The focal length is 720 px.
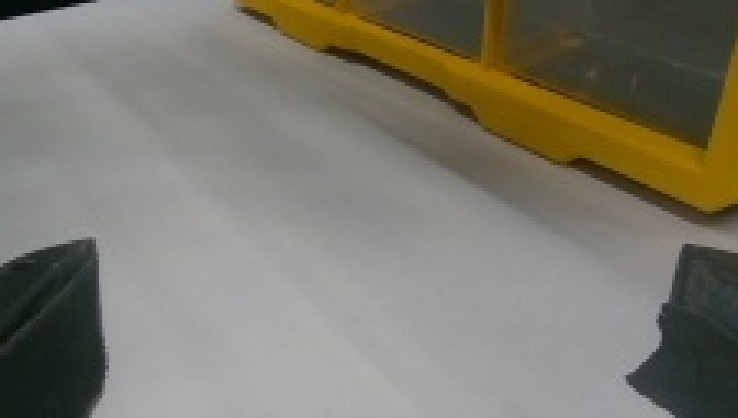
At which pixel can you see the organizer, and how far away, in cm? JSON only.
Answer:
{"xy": [604, 120], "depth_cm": 30.9}

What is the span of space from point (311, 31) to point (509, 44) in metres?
0.15

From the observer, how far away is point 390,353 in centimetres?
23.0

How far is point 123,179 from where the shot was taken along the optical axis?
33.2 cm

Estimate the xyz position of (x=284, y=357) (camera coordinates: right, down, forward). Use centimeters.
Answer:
(-2.8, 4.8, 23.0)

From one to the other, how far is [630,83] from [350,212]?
124mm

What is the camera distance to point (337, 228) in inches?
11.47

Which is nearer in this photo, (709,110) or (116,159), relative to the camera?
(709,110)

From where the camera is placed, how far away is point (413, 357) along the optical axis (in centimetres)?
22.9

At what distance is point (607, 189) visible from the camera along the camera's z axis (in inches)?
12.21

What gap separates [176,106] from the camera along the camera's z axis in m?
0.40

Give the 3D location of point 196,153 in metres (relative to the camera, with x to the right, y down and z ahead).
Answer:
(-0.086, -0.028, 0.350)

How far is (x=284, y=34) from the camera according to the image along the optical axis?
19.14 inches

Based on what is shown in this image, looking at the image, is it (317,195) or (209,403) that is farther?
(317,195)

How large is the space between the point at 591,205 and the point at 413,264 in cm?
8.2

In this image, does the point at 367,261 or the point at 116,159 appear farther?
the point at 116,159

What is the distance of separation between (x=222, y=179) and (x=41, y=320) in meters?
0.25

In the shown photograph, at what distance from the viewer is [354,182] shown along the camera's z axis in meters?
0.32
